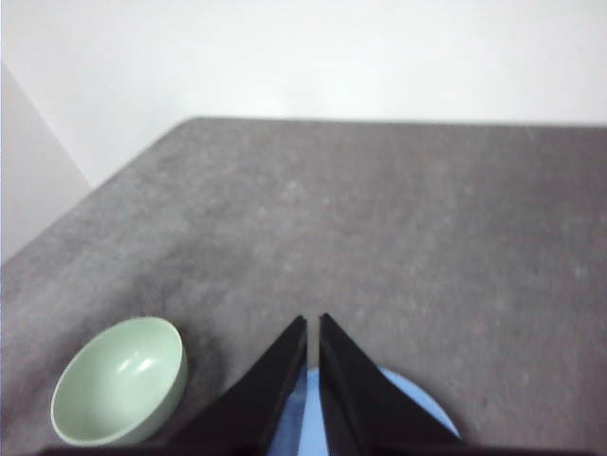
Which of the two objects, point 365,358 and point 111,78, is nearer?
point 365,358

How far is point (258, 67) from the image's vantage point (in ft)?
2.918

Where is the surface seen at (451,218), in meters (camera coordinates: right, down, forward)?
(0.190, -0.010, 0.578)

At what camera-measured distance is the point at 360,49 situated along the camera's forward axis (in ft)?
2.496

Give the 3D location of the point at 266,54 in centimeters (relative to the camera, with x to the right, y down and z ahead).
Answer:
(-8.9, -34.4, 86.0)

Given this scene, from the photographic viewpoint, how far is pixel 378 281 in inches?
20.78

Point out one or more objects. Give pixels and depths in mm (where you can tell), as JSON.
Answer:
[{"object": "blue plate", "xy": [422, 398]}, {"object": "green bowl", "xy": [119, 395], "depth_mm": 492}]

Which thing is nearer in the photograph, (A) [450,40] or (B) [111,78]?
(A) [450,40]

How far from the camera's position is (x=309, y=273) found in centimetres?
57.1

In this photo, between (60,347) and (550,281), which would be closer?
(550,281)

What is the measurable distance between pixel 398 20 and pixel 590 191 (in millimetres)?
388

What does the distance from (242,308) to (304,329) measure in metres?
0.454

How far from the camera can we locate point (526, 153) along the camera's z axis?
2.101 feet

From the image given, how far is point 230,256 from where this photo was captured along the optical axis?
2.095ft

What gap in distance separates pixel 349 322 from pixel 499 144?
0.392 metres

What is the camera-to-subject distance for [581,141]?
0.626 m

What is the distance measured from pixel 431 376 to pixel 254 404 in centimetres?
37.9

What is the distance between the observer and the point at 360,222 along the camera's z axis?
0.624 metres
